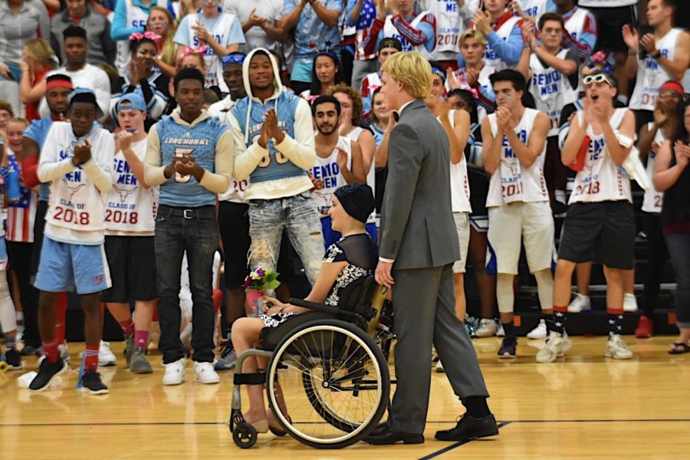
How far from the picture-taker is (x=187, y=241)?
44.1 ft

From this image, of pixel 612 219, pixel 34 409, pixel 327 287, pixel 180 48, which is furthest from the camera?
pixel 180 48

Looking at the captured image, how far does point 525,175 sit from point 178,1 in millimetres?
8624

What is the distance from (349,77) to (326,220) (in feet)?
20.1

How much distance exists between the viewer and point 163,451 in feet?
31.5

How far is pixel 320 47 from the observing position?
2042 cm

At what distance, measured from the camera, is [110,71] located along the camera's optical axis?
19.6 m

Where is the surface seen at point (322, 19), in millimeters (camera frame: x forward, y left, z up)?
(20271, 226, 2103)

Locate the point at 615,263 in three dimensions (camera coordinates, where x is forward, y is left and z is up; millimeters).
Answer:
(14597, -1944, -240)

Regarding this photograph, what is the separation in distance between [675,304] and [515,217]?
4.56ft

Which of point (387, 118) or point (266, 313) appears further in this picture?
point (387, 118)

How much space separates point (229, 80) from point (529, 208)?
2506mm

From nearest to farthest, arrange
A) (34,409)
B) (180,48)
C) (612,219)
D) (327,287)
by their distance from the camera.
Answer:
(327,287), (34,409), (612,219), (180,48)

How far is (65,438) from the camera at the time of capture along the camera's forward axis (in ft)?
34.4

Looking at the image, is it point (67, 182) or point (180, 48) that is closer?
point (67, 182)

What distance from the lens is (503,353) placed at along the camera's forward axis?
48.8ft

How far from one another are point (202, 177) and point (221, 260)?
3875 mm

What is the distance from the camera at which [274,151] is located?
44.4 ft

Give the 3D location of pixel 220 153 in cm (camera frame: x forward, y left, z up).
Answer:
(1358, 83, 51)

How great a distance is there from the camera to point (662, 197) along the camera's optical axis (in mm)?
15787

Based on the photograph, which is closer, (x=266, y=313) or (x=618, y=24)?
(x=266, y=313)

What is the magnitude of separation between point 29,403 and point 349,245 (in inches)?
141

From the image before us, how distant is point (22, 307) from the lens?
16.1m
